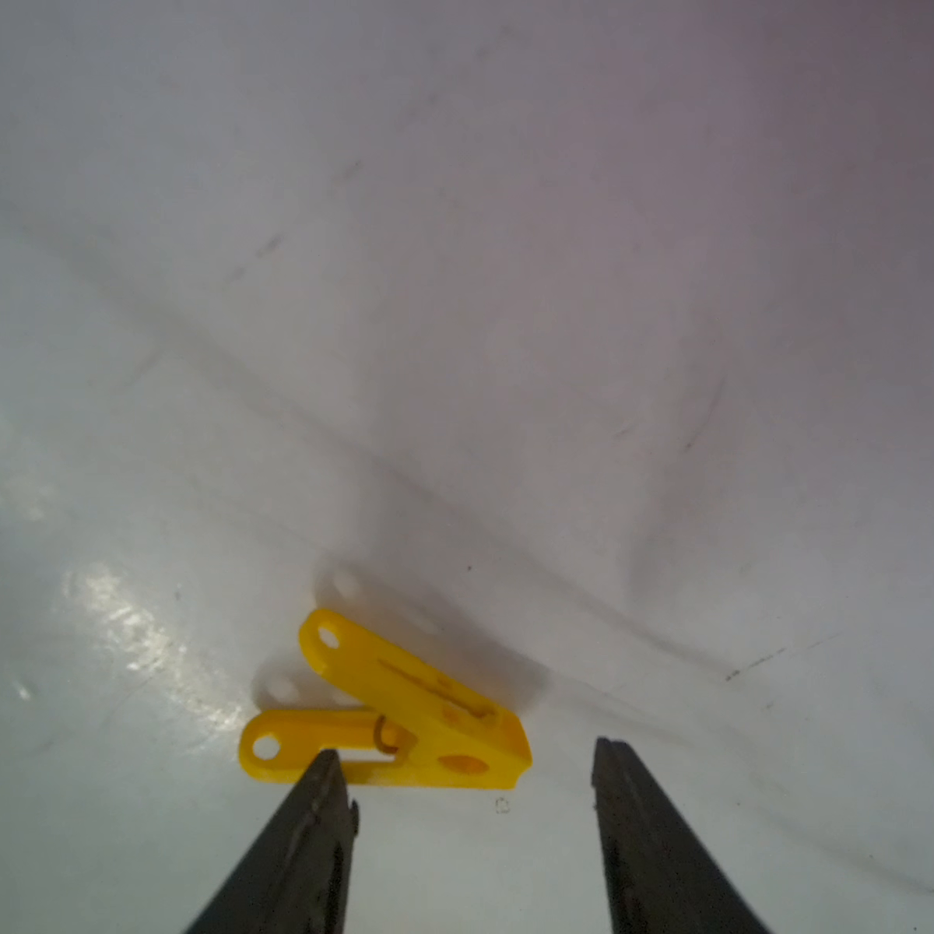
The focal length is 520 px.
Euclidean distance to the yellow clothespin near (x=451, y=737) from fingertips = 7 millimeters
